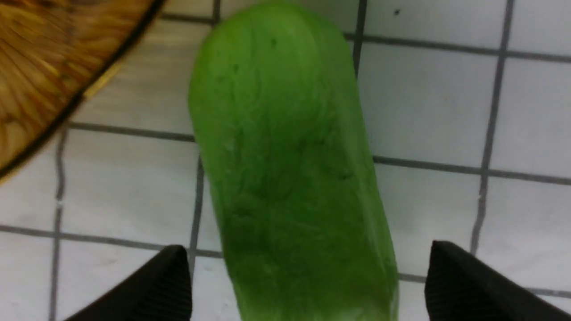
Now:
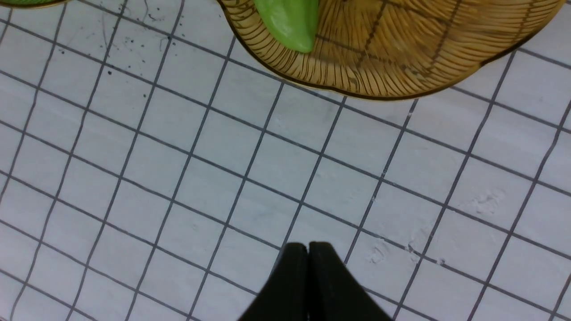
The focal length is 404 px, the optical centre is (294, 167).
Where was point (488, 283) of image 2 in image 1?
out of view
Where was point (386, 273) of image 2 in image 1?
out of view
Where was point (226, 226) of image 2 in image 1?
out of view
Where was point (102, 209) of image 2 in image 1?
out of view
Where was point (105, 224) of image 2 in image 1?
out of view
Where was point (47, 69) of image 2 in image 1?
out of view
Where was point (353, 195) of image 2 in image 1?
out of view
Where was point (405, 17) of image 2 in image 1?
out of view
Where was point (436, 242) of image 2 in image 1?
out of view
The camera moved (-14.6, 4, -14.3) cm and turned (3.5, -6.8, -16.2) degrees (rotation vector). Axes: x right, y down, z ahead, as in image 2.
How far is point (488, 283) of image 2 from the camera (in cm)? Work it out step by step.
In image 1: out of view, so can't triangulate
Estimated depth ≈ 28.9 cm
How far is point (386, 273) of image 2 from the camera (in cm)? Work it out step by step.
In image 1: out of view, so can't triangulate
Estimated depth ≈ 30.0 cm
